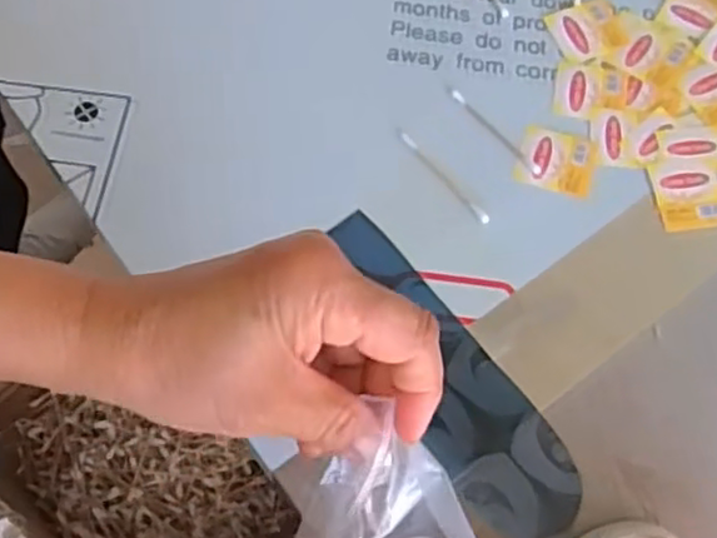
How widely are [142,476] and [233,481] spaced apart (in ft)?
0.282

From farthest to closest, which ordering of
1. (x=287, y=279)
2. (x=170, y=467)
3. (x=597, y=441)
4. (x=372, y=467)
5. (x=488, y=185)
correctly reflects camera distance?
(x=597, y=441), (x=170, y=467), (x=488, y=185), (x=372, y=467), (x=287, y=279)

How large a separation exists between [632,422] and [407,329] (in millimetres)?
704

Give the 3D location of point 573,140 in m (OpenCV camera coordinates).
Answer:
(0.126, -0.075, 0.481)

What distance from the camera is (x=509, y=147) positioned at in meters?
0.479

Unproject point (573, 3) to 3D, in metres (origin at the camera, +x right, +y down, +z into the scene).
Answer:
(0.136, -0.168, 0.518)

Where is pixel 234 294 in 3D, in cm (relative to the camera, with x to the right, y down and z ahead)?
(-3.8, 0.8, 25.0)

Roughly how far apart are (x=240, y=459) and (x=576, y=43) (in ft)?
1.654

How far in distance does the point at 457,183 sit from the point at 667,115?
13.6 centimetres

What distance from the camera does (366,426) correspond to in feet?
0.921

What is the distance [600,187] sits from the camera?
1.540ft

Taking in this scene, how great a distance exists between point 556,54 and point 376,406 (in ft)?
1.009

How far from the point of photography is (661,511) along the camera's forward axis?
0.859 meters

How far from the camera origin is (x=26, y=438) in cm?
82.2

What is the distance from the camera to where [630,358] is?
91.4 cm

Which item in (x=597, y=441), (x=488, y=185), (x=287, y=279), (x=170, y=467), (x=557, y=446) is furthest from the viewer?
(x=597, y=441)

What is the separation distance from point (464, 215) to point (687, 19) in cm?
20.3

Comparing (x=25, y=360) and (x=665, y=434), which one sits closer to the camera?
(x=25, y=360)

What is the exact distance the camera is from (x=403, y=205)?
46.5 centimetres

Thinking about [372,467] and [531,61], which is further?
[531,61]

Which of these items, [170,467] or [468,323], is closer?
[468,323]

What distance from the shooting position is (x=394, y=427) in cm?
28.6

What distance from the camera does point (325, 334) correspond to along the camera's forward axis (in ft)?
0.844
